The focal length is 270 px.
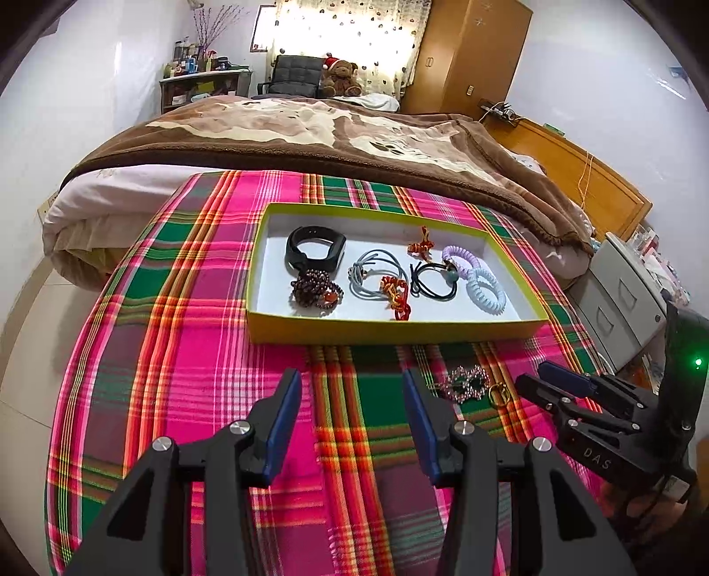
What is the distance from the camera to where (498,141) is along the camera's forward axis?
1499mm

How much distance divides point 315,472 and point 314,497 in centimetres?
1.6

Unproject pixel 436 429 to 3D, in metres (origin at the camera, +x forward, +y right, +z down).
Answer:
(0.078, 0.028, 0.040)

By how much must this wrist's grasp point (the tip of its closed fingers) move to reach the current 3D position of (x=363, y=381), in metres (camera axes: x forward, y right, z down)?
(0.054, 0.009, 0.018)

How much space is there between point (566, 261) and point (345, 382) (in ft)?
2.88

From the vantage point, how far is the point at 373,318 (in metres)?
0.22

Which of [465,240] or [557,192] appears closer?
[465,240]

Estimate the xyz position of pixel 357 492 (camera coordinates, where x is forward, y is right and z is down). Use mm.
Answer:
(132, 4, 109)

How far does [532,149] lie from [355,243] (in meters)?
1.76

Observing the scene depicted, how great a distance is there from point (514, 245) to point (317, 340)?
0.38 meters

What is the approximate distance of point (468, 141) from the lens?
50.19 inches

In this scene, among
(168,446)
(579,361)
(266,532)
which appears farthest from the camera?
(579,361)

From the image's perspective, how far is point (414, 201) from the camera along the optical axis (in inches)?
15.77

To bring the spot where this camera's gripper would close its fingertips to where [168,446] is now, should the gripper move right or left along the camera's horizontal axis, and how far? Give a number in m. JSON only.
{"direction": "left", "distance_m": 0.057}

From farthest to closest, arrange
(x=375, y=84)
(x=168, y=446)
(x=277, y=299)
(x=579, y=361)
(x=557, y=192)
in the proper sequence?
(x=375, y=84)
(x=557, y=192)
(x=579, y=361)
(x=277, y=299)
(x=168, y=446)

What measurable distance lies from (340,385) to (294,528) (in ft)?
0.33

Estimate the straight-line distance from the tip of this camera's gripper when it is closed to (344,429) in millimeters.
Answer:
52

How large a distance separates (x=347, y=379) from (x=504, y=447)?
0.12 m

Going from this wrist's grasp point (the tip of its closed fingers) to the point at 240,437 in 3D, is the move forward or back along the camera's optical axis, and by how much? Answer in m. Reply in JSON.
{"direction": "back", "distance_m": 0.059}

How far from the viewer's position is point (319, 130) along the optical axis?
83.3cm

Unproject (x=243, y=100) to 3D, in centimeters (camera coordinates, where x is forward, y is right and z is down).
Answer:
(122.9, -65.1, -125.1)

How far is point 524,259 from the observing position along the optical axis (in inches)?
14.54

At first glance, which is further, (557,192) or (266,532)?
(557,192)

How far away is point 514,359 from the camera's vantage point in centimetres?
22.6

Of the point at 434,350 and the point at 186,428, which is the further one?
the point at 434,350

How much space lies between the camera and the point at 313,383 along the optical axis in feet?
0.57

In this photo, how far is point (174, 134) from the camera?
50.6 centimetres
